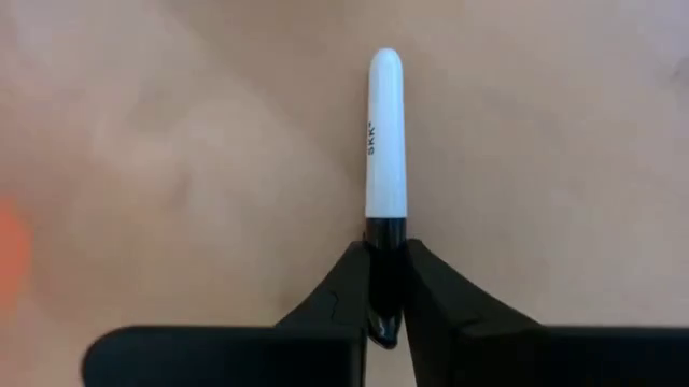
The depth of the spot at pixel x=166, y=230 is 86mm.
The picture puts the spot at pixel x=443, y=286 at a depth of 73mm.
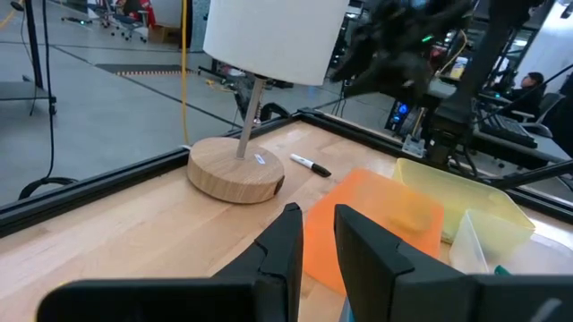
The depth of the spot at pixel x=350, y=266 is 85mm.
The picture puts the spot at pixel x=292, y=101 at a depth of 4299mm.
